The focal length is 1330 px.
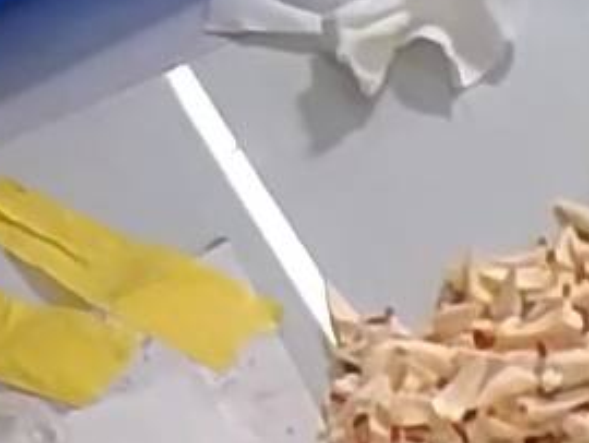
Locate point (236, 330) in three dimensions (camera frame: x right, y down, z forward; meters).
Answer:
(-0.012, 0.023, 0.288)

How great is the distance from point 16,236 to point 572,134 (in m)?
0.133

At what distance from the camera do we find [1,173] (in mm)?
328

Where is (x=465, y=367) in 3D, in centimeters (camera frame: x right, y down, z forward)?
(3.4, 2.9, 26.6)

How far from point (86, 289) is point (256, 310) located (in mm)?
40

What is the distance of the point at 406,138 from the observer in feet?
1.044

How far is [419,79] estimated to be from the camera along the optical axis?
32.5 centimetres

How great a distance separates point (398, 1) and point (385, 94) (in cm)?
2.3

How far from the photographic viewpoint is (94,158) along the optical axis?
325 mm

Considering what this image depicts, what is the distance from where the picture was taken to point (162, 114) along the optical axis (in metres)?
0.329

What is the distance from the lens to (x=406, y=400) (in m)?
0.265

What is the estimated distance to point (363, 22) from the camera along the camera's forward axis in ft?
1.053

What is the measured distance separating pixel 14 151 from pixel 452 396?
0.132 meters

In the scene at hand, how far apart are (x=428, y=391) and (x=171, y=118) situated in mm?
102

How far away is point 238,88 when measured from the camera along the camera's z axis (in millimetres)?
334

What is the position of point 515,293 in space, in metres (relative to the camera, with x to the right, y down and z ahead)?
(0.047, 0.016, 0.283)

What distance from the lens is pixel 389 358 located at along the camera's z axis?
0.900 ft
